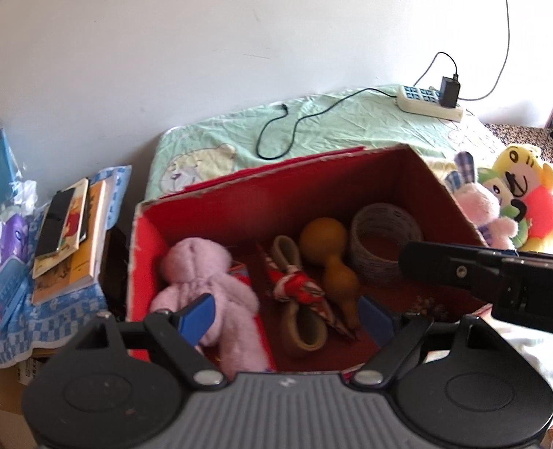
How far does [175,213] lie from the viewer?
0.857 ft

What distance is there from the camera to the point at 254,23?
0.45 metres

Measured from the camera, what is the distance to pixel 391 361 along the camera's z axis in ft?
0.21

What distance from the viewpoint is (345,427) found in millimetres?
42

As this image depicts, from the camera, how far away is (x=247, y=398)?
5.2 centimetres

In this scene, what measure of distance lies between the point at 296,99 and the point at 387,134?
0.24m

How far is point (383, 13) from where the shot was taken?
456mm

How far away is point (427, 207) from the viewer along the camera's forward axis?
0.25 metres

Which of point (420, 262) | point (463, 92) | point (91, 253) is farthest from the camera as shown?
point (463, 92)

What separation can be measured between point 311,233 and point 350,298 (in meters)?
0.08

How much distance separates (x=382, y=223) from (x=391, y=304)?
99mm

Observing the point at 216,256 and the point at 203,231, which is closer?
the point at 216,256

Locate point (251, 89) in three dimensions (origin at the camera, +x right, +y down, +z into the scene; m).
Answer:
(-0.060, -0.308, 0.570)

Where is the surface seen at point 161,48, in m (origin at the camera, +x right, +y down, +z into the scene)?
(-0.242, -0.365, 0.442)

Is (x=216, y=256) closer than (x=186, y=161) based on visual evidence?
Yes

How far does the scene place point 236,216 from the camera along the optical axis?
280mm

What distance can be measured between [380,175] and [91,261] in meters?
0.44

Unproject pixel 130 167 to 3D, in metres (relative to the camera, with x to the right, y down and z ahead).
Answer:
(-0.339, -0.133, 0.561)

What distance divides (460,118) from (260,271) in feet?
1.84

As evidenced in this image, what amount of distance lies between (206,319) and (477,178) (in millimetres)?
357

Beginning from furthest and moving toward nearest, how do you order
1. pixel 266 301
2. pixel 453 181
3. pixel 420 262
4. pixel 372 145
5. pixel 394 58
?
pixel 394 58 > pixel 372 145 > pixel 453 181 > pixel 266 301 > pixel 420 262

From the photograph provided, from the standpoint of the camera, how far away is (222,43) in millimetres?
472

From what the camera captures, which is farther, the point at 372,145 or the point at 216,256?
the point at 372,145
